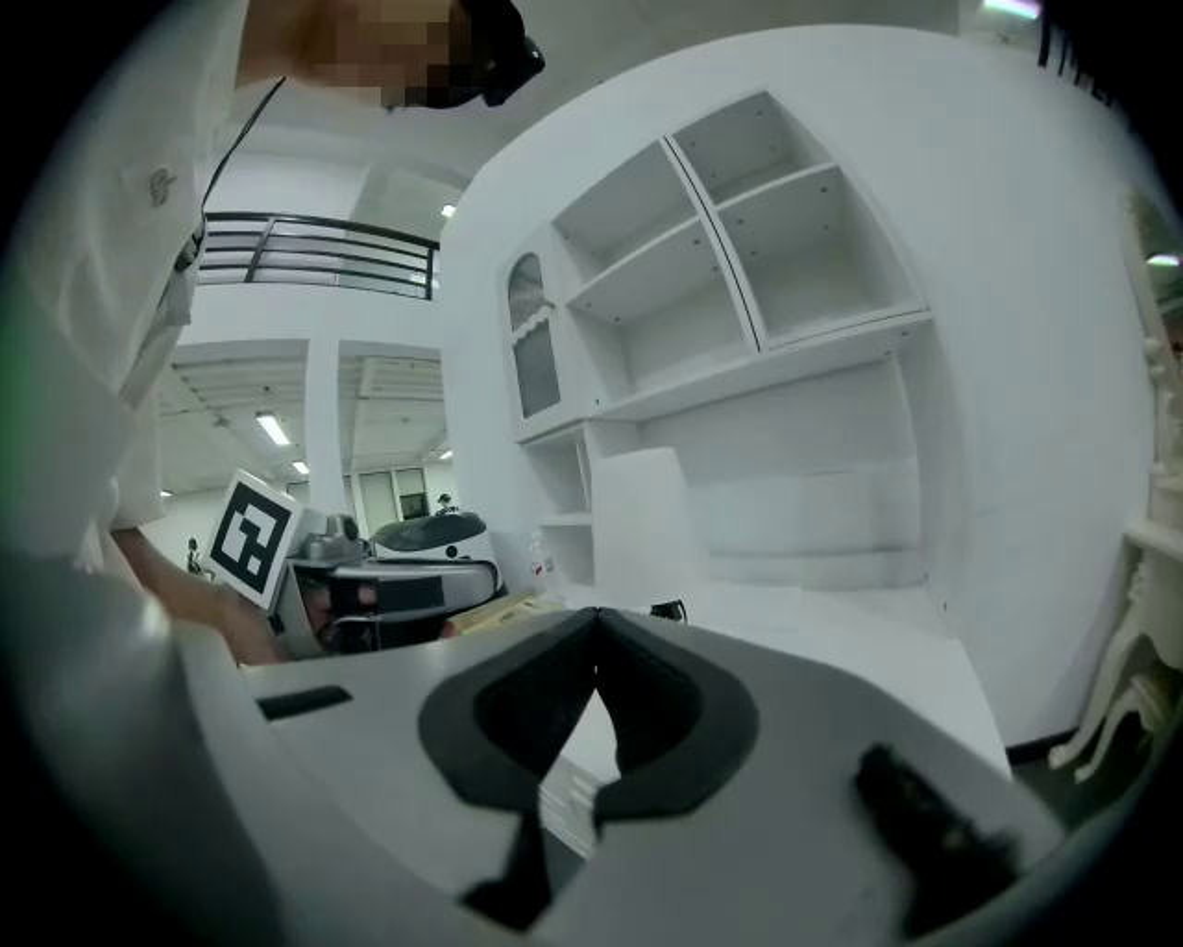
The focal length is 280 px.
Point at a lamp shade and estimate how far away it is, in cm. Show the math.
Pixel: (642, 528)
Edge pixels: (622, 457), (656, 602)
Apparent span = sqrt((656 - 622)^2 + (602 - 457)^2) = 149 px
Physical span: about 17.0 cm
Distance from the camera = focal length * physical span / apparent span = 280 * 17.0 / 149 = 31.9 cm
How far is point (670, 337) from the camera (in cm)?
75.1
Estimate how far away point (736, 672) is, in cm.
5.2
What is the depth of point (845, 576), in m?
0.502
